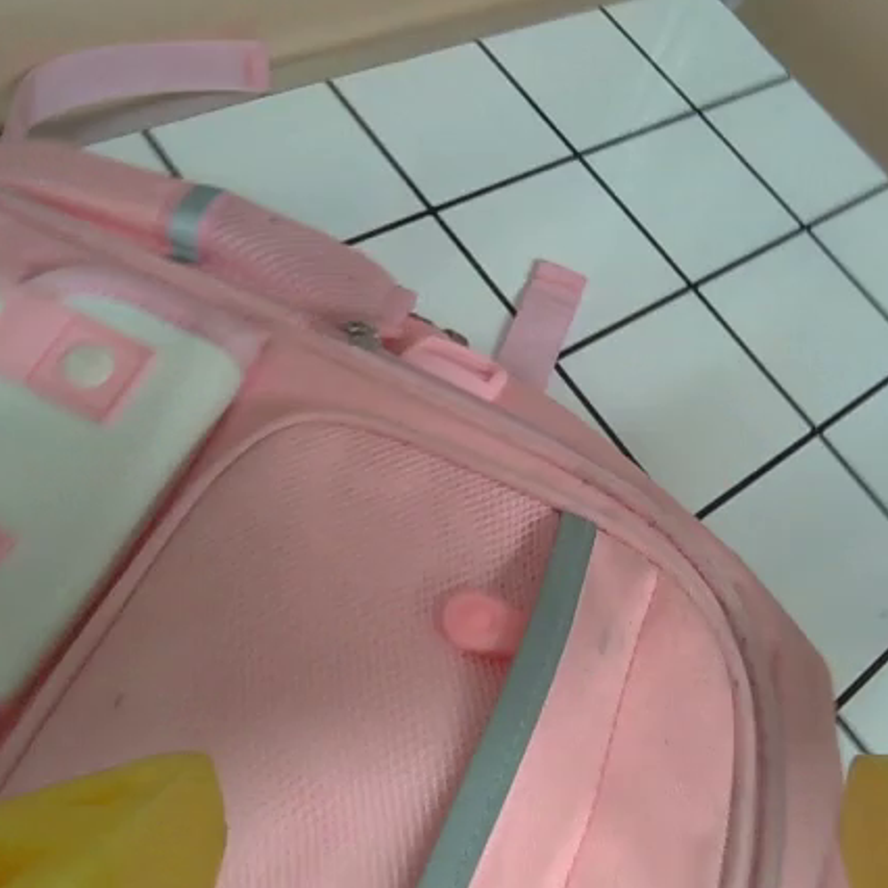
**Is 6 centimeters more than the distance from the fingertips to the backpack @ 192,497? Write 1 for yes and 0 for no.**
0

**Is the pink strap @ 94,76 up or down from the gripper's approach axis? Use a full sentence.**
For pointing at the pink strap @ 94,76, the required vertical shift in the gripper frame is up.

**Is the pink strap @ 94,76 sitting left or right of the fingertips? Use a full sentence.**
The side of the gripper that the pink strap @ 94,76 is on is the left.

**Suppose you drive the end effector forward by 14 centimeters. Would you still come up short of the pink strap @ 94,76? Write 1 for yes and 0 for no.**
1

